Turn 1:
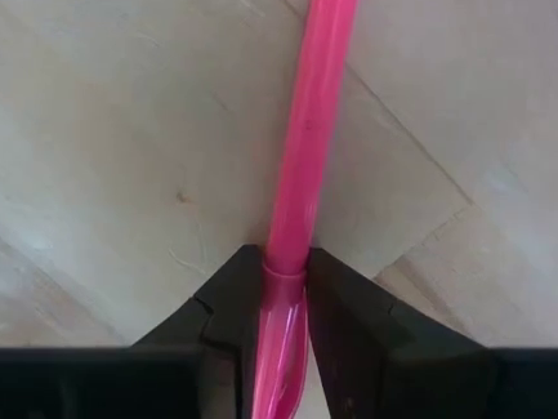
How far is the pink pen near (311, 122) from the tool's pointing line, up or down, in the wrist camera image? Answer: 1.5 inches up
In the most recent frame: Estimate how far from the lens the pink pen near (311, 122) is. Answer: 3.5 inches
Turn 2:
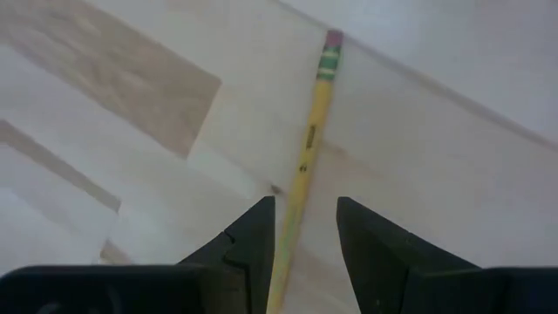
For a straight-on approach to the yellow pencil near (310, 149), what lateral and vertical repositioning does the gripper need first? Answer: 0.2 inches to the right / 0.5 inches up
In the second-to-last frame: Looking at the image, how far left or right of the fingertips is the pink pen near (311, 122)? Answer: 0.2 inches to the right
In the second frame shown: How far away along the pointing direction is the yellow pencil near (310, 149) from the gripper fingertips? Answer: 1.2 inches
